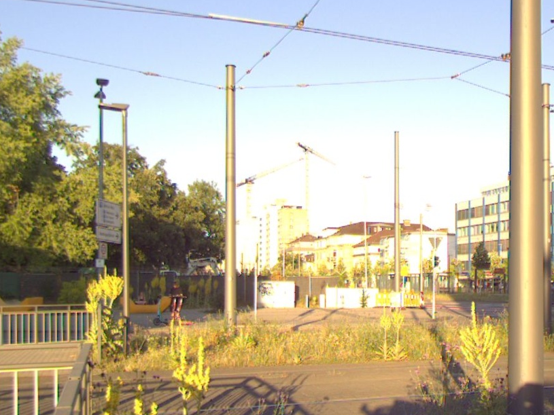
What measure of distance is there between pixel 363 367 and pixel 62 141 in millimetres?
55151

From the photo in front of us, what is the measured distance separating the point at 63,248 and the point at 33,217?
11.9 feet

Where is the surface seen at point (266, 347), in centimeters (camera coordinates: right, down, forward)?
(-19, 255, 1261)

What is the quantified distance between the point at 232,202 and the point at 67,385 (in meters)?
7.52

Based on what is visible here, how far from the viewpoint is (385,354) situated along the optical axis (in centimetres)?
1263

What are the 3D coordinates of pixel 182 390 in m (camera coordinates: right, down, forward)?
(-1.23, 2.33, 8.90)

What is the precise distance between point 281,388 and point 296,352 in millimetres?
3640

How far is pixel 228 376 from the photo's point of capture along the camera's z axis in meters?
10.2

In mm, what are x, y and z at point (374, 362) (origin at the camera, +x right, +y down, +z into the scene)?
(1767, 2677, 11753)

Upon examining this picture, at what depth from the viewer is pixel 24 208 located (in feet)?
192

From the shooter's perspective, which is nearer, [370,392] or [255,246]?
[370,392]

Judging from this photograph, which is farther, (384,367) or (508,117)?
(384,367)

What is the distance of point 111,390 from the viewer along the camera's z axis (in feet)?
30.3

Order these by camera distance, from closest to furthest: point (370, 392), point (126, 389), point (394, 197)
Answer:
point (370, 392) < point (126, 389) < point (394, 197)

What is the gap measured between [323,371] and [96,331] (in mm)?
4657

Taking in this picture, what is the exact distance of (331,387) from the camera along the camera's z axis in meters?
8.81

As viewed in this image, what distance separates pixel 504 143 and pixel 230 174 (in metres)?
11.6

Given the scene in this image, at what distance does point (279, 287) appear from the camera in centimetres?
4788

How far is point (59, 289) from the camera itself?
40833 millimetres

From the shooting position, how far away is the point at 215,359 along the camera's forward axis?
11976 mm

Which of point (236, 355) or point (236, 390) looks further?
point (236, 355)

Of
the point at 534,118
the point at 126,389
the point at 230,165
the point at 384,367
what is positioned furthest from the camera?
the point at 230,165

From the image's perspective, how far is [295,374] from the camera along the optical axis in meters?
10.1
